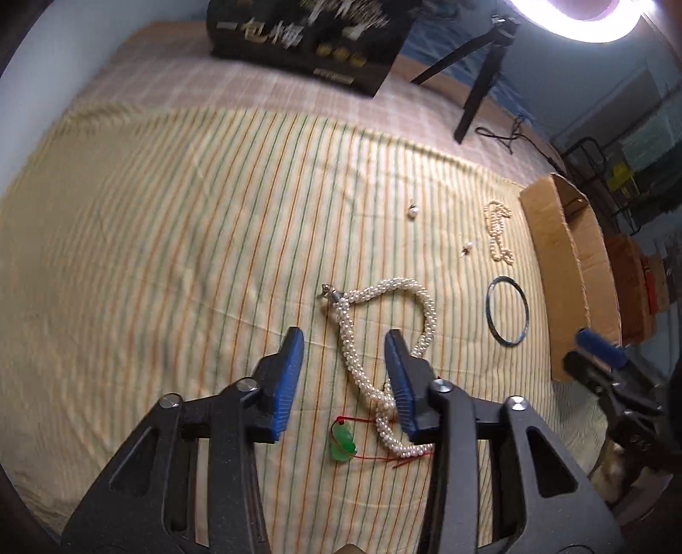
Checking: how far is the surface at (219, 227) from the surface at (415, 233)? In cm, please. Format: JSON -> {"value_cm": 15.4}
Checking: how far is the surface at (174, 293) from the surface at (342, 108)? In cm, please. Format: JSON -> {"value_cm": 23.7}
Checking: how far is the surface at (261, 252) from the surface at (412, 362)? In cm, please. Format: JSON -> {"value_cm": 12.1}
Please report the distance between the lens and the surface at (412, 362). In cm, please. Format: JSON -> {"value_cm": 9.3}
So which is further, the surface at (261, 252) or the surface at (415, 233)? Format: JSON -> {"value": "surface at (415, 233)"}
